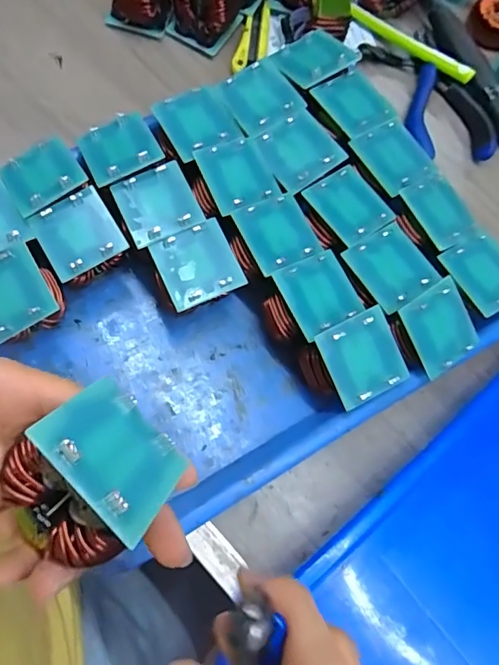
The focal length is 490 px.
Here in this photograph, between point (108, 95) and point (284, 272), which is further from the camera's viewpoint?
point (108, 95)

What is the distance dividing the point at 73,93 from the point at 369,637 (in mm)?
416

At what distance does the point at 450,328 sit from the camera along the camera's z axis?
31.0 cm

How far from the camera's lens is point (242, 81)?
1.113 ft

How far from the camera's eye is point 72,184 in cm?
27.9

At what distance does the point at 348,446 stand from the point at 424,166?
0.19 meters

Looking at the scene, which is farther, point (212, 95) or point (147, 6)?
point (147, 6)

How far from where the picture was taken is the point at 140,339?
31.4 cm

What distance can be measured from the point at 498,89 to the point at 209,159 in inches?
10.11

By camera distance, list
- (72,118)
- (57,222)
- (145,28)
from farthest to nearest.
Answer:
(145,28), (72,118), (57,222)

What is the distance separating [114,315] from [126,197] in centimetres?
7.6

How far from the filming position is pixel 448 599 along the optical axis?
11.86 inches

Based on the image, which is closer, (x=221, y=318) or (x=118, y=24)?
(x=221, y=318)

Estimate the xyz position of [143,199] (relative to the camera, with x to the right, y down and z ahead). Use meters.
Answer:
(-0.068, -0.081, 0.297)

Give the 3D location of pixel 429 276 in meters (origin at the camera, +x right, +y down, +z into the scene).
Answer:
(0.106, -0.033, 0.317)

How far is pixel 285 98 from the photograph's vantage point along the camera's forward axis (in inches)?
13.33

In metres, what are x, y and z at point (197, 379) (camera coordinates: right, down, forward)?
(-0.036, 0.031, 0.311)

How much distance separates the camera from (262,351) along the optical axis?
0.33 meters

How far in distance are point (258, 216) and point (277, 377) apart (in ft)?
0.34

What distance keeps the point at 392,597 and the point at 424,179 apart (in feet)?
0.85

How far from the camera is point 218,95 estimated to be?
1.095ft

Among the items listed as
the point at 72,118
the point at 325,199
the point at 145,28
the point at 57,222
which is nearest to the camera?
the point at 57,222

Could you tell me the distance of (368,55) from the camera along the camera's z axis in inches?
16.56
